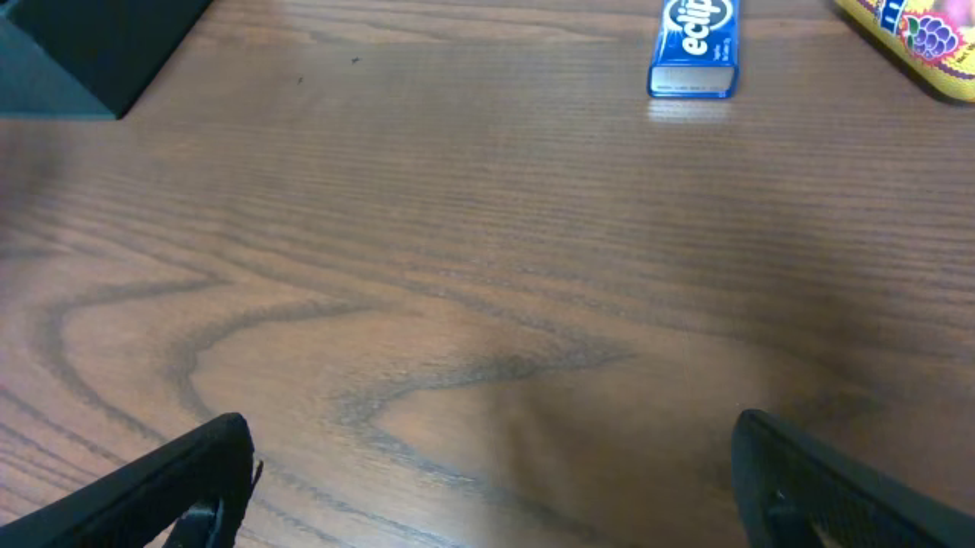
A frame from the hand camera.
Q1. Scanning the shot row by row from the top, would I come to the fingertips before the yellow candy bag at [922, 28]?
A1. no

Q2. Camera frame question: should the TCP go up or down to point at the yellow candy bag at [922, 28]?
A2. up

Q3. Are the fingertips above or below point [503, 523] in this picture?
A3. above

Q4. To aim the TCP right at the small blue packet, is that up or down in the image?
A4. up

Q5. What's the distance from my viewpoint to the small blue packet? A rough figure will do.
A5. 9 inches

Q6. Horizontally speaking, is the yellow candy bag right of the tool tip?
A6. yes

